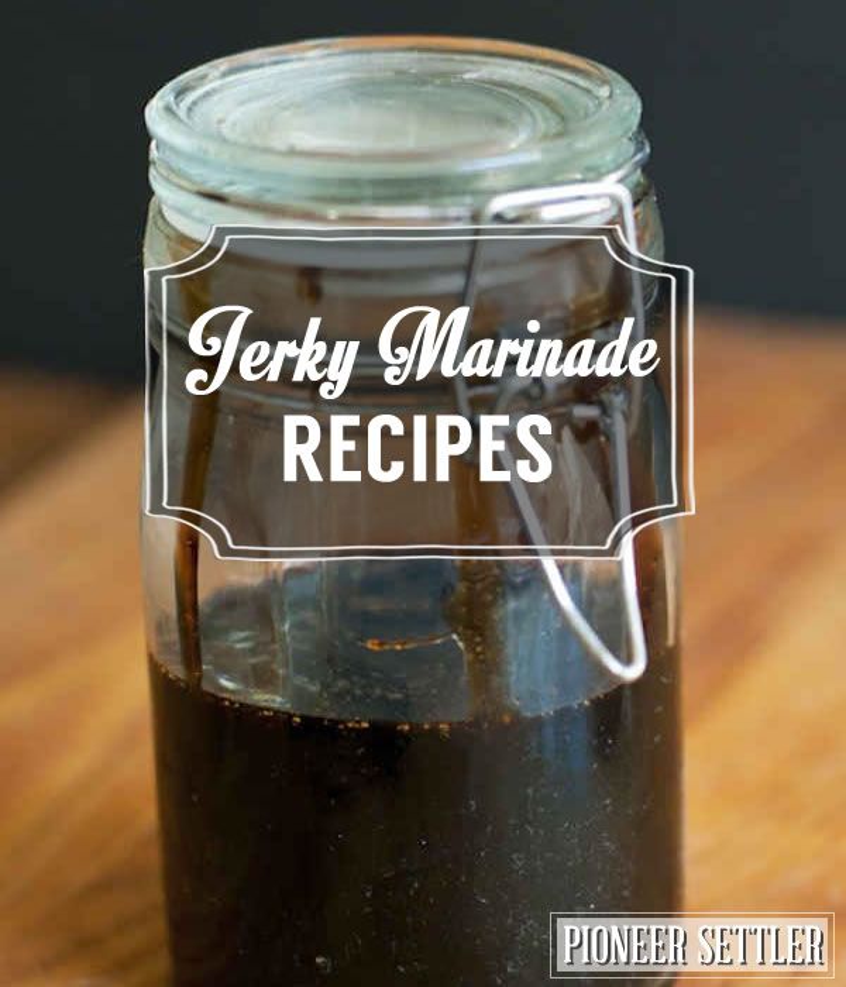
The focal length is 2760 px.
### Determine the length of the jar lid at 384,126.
0.093 m

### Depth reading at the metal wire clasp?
0.542 m

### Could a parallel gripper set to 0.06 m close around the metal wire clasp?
yep

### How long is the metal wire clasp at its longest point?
0.096 m

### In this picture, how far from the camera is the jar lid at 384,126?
0.537 m

